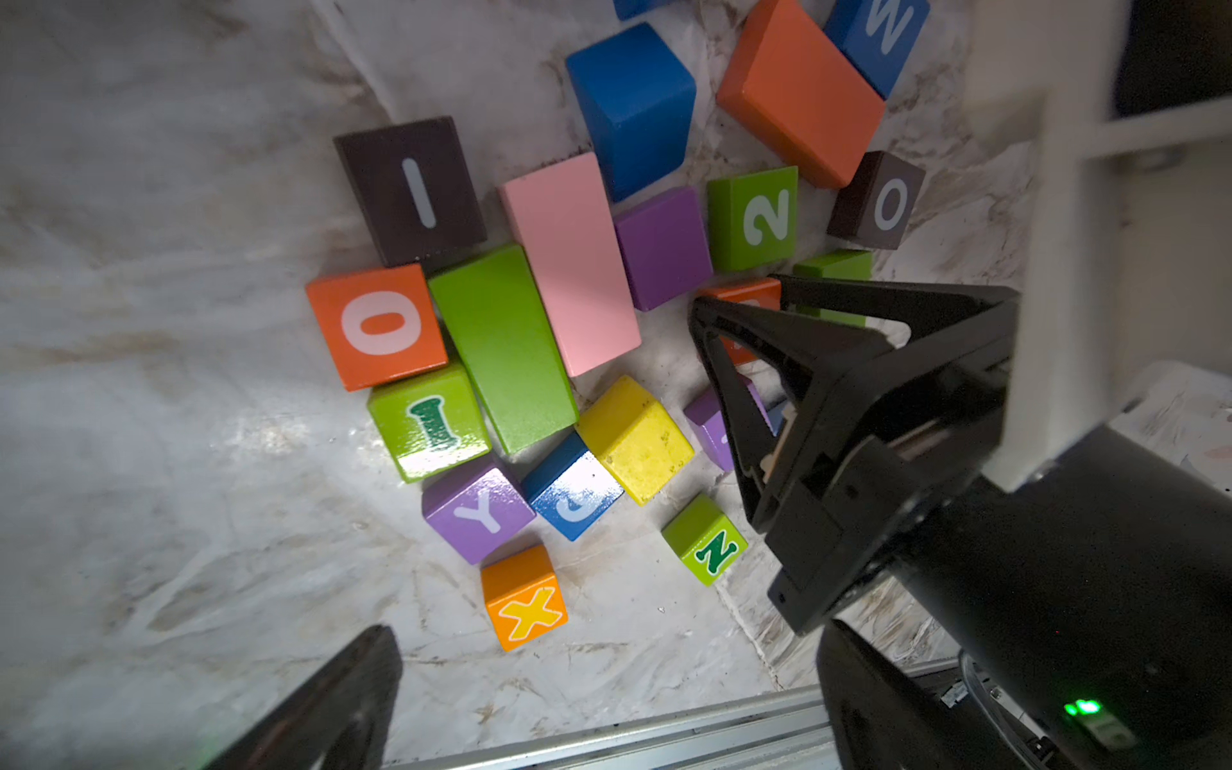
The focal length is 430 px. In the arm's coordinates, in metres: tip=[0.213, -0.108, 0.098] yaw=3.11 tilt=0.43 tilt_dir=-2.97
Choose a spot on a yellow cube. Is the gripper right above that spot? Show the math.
Yellow cube: pixel (631, 434)
Where the gripper would land: (519, 459)
Error right in the picture ≈ 0.033 m
Error up in the picture ≈ 0.017 m
Picture right, in the arm's axes = (cos(yaw), sin(yaw)) = (cos(3.11), sin(3.11)) = (-1.000, 0.032)
Picture up, in the arm's axes = (-sin(yaw), cos(yaw)) = (-0.032, -1.000)
Move = error right × picture right + error up × picture up = 0.033 × (-1.000, 0.032) + 0.017 × (-0.032, -1.000) = (-0.034, -0.016) m
Target = tip + move = (0.213, -0.108) + (-0.034, -0.016) = (0.179, -0.124) m
Length of the move = √((-0.034)² + (-0.016)²) = 0.038 m
Lined up (within 0.02 m)? 0.038 ≥ 0.02, so no
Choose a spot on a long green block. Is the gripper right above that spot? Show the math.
Long green block: pixel (849, 263)
Where the gripper would land: (519, 459)
Error right in the picture ≈ 0.138 m
Error up in the picture ≈ 0.064 m
Picture right, in the arm's axes = (cos(yaw), sin(yaw)) = (cos(3.11), sin(3.11)) = (-1.000, 0.032)
Picture up, in the arm's axes = (-sin(yaw), cos(yaw)) = (-0.032, -1.000)
Move = error right × picture right + error up × picture up = 0.138 × (-1.000, 0.032) + 0.064 × (-0.032, -1.000) = (-0.140, -0.060) m
Target = tip + move = (0.213, -0.108) + (-0.140, -0.060) = (0.073, -0.168) m
Length of the move = √((-0.140)² + (-0.060)²) = 0.152 m
Lined up (within 0.02 m)? 0.152 ≥ 0.02, so no
